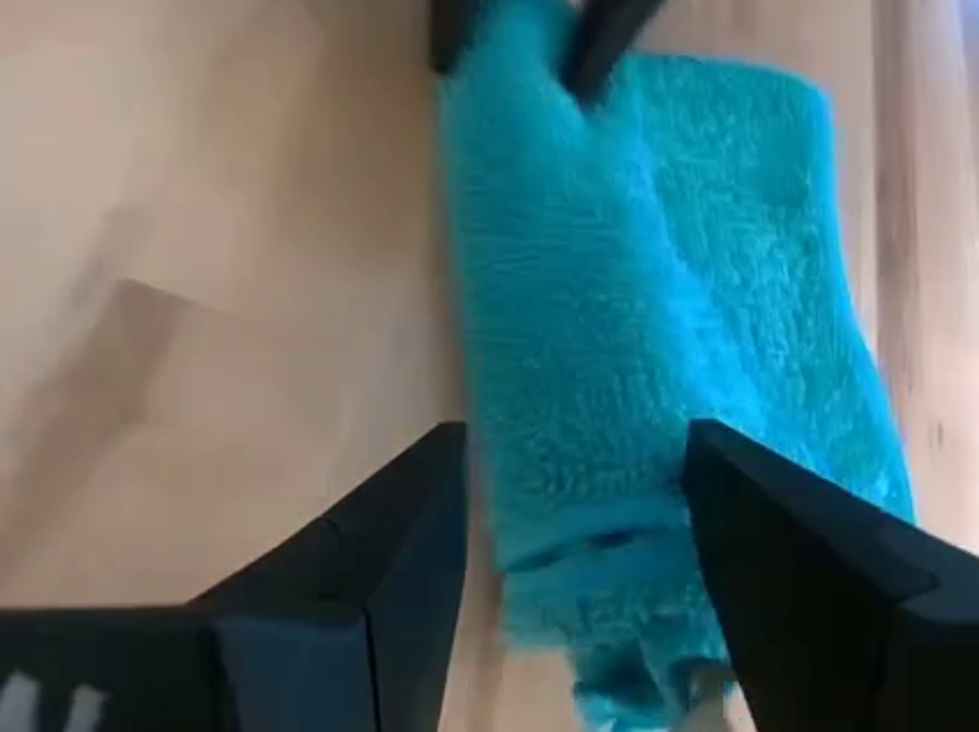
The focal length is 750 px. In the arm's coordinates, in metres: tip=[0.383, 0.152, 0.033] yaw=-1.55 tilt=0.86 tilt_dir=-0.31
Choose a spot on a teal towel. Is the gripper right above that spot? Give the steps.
Teal towel: at (662, 346)
Going straight down, the gripper lands at: (540, 473)
Error right in the image ≈ 0.019 m
Error up in the image ≈ 0.022 m
Image right, in the arm's axes = (cos(yaw), sin(yaw)) = (cos(-1.55), sin(-1.55)) = (0.021, -1.000)
Image up, in the arm's axes = (-sin(yaw), cos(yaw)) = (1.000, 0.021)
Move = error right × image right + error up × image up = 0.019 × (0.021, -1.000) + 0.022 × (1.000, 0.021) = (0.022, -0.019) m
New position = tip + move = (0.383, 0.152) + (0.022, -0.019) = (0.405, 0.133) m
Distance to move = √(0.022² + (-0.019)²) = 0.029 m
Lined up (within 0.02 m)? 0.029 ≥ 0.02, so no
